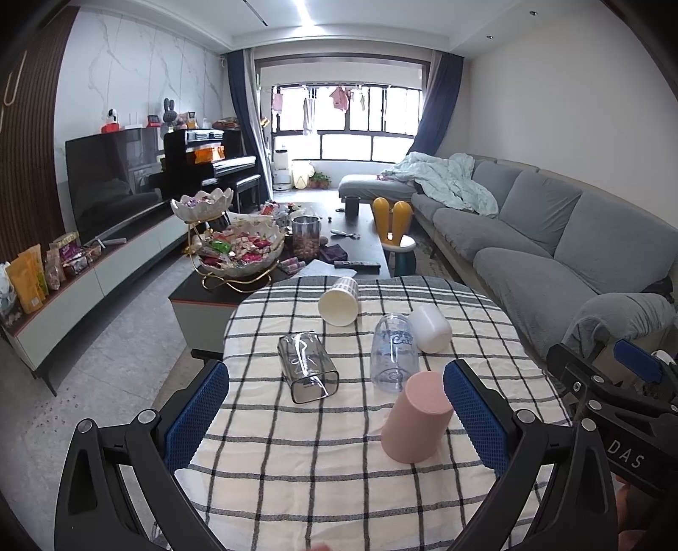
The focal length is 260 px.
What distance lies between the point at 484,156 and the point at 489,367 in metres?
3.04

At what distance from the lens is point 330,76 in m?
3.11

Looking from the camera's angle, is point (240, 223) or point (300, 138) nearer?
point (240, 223)

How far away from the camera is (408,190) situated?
238.3 centimetres

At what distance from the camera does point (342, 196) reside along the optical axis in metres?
2.57

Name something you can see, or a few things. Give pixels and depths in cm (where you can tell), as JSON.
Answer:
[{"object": "pink cup", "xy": [418, 418], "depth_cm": 22.3}, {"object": "white cup", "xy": [430, 329], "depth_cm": 41.0}, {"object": "checked cloth", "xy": [297, 466], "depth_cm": 25.7}, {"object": "square glass", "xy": [307, 367]}, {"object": "clear bottle-like cup", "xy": [392, 352]}, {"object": "paper cup", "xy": [339, 301], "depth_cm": 47.1}]

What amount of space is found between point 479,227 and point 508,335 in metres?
1.12

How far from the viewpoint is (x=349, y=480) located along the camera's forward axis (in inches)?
9.56

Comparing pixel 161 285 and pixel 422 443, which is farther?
pixel 161 285

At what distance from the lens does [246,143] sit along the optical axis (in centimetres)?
301.0

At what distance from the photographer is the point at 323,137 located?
419.6 centimetres

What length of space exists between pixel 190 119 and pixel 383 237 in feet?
7.36

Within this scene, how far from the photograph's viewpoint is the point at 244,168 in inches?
108.32

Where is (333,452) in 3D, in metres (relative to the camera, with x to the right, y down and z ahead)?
(-0.003, 0.203, 0.276)

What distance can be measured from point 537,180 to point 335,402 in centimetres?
201.7

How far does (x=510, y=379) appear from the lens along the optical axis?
361 millimetres

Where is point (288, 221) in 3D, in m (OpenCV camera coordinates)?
(-0.222, -0.315, 1.178)

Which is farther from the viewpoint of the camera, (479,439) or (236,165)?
(236,165)
